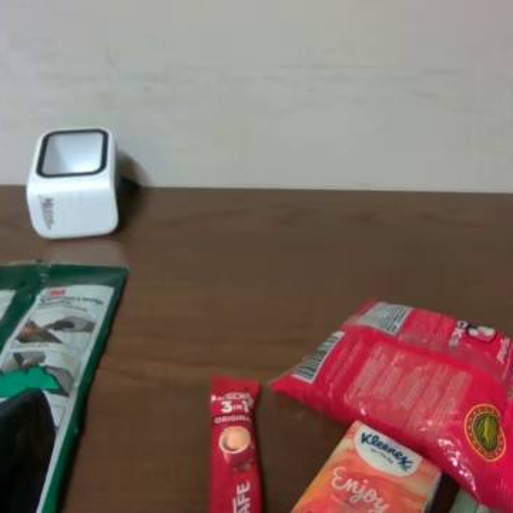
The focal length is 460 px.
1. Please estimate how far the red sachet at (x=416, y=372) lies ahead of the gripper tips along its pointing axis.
That'd be 0.150 metres.
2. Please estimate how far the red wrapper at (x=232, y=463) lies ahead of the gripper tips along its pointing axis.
That'd be 0.114 metres.
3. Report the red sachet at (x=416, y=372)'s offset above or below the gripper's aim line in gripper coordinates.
In the gripper frame, the vertical correction needed to align with the red sachet at (x=416, y=372) is 0.107 metres down.
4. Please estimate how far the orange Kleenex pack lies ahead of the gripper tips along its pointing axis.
That'd be 0.092 metres.
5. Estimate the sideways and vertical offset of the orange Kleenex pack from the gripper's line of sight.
The offset is 0.050 metres to the right and 0.127 metres down.
